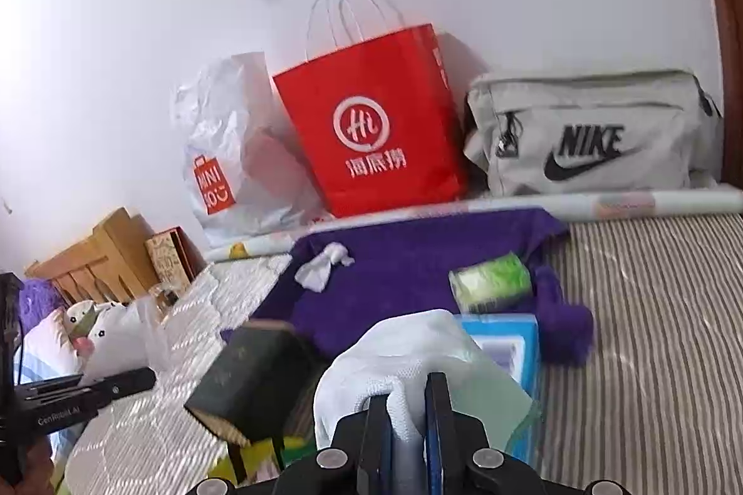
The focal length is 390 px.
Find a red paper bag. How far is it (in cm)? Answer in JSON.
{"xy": [371, 109], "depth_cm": 50.3}
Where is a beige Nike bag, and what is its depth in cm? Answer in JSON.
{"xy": [545, 131], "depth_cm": 44.5}
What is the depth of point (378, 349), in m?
0.13
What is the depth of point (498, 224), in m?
0.46
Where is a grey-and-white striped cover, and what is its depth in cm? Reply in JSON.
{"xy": [699, 402], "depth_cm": 23.4}
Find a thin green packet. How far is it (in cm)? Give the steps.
Location: (497, 284)
Edges: (454, 298), (529, 273)
Apparent size = sqrt((529 - 454)^2 + (298 - 273)^2) = 79 px
True size ≈ 8.0 cm
Distance from the camera = focal length * true size / apparent size = 390 * 8.0 / 79 = 39.5 cm
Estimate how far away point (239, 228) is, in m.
0.62
